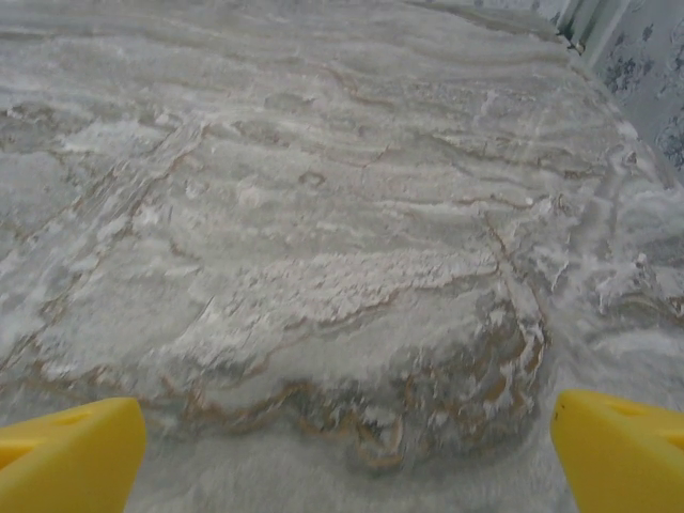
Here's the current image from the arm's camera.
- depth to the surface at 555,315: 191 mm.
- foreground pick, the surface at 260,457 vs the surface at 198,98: The surface at 260,457.
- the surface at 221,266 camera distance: 191 mm.
